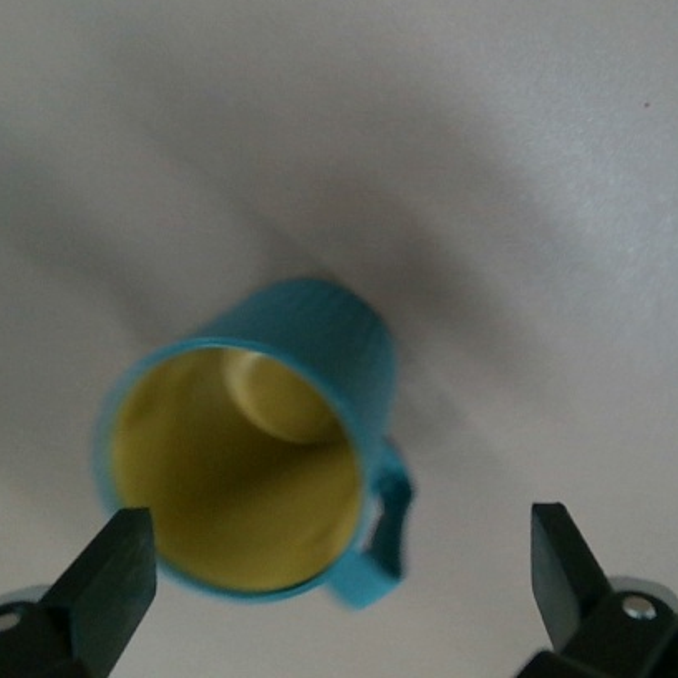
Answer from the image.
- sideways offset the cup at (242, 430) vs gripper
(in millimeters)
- Left: 48 millimeters
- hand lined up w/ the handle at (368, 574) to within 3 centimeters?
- No
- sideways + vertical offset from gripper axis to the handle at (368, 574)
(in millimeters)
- Right: 6 millimeters and down: 48 millimeters
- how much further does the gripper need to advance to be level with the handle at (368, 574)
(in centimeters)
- About 5.3 centimeters
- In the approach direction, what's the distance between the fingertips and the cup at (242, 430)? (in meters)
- About 0.103 meters
